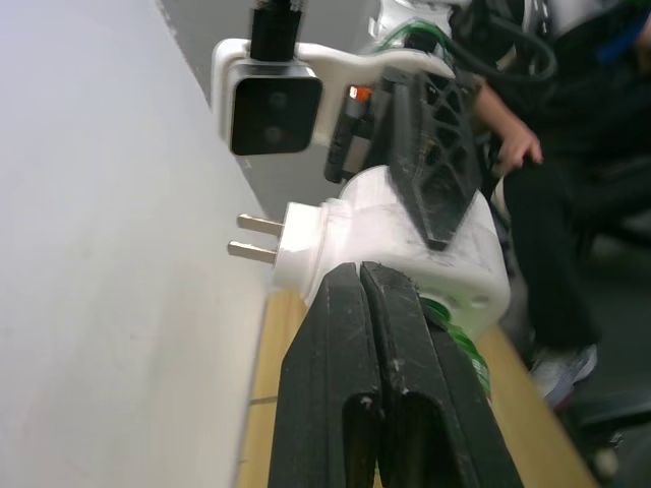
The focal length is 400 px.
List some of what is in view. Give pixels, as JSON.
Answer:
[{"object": "bottle", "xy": [464, 345]}]

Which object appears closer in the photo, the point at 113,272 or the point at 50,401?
the point at 50,401

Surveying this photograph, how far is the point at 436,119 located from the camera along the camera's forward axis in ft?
0.424

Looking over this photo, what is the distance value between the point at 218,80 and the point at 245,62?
0.047 feet

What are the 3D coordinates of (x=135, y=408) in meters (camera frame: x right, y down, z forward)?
(-0.151, 0.134, 0.321)

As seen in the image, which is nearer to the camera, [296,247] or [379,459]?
[379,459]

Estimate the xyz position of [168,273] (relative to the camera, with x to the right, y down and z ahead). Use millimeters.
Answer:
(-167, 34, 431)

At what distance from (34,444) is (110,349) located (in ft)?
0.289

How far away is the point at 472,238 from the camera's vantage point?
0.104m

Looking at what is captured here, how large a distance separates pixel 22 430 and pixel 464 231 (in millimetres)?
279

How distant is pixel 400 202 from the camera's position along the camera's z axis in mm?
107

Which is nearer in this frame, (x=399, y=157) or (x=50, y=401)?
(x=399, y=157)

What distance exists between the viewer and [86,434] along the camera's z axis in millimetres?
273

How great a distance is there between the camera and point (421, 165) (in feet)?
0.363

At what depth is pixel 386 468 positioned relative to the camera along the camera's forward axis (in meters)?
0.064

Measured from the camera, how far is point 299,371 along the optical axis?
6.4cm

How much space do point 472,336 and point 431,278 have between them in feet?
0.080

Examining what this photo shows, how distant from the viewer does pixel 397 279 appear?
8.6 cm
